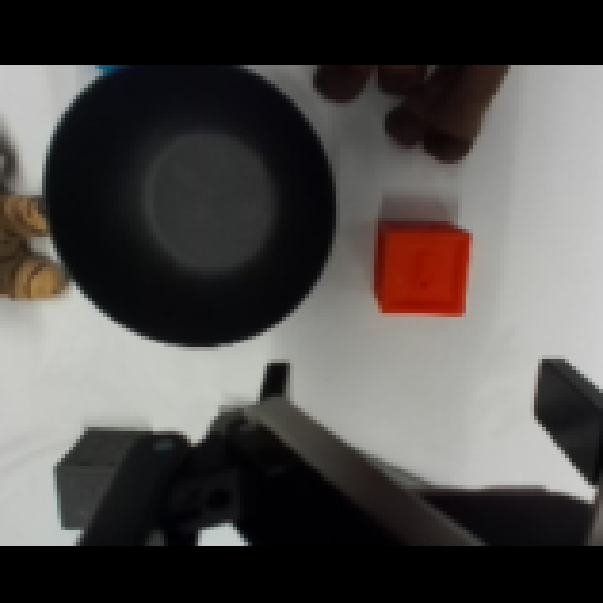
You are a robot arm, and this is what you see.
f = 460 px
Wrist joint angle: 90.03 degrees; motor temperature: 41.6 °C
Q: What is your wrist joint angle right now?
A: 90.03 degrees
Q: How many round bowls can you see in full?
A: I can see one bowl in full.
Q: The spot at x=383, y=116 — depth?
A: Close to 32.0 centimetres.
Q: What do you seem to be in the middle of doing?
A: I seem to be doing a tabletop manipulation task, perhaps picking up one of the objects, though the exact goal isn't clear.
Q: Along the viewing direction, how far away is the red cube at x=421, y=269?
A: 29.8 centimetres, roughly.
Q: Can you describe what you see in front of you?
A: I see a white surface with a black bowl, a red cube, a dark grey block and parts of some brown toy-like objects, with my gripper at the bottom of the view.
